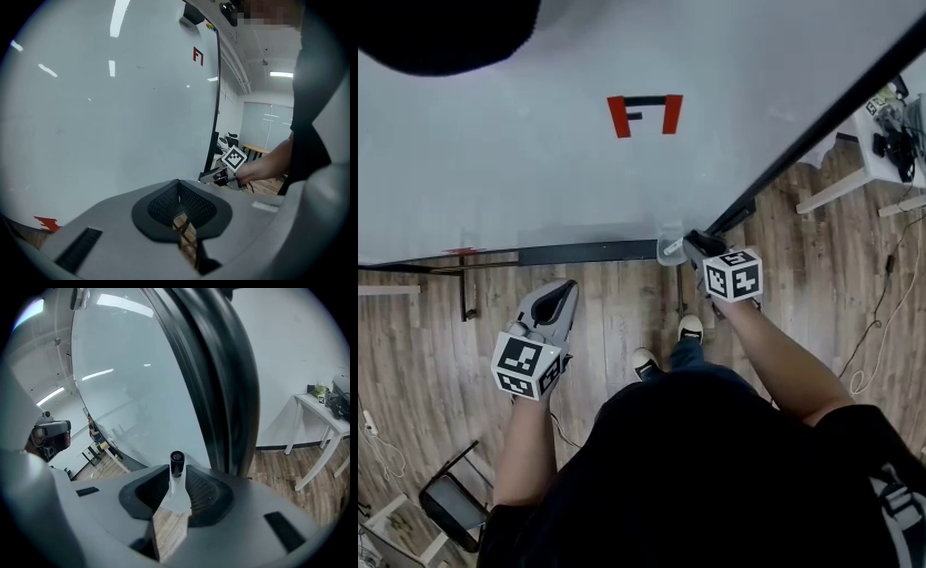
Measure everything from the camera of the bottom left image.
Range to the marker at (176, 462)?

10.1 centimetres

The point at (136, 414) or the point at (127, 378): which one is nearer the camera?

The point at (127, 378)

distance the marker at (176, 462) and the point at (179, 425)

5.2 centimetres

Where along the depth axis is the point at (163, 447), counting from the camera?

12.2 centimetres

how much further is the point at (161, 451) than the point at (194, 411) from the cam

7.1 centimetres

